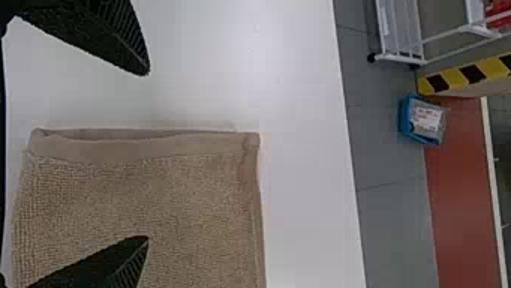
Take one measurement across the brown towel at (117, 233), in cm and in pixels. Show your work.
Physical size ≈ 16.9 cm
Edges: (14, 233), (261, 233)
Size in pixels = 261 - 14 = 247 px
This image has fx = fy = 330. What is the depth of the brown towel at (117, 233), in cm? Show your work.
Distance = focal length · physical size / size in pixels = 330 · 16.9 / 247 = 22.6 cm
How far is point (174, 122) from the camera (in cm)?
25.5
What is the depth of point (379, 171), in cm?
164.7
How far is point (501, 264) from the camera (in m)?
2.370
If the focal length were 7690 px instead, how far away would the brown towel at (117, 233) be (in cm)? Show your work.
Distance = focal length · physical size / size in pixels = 7690 · 16.9 / 247 = 526.2 cm
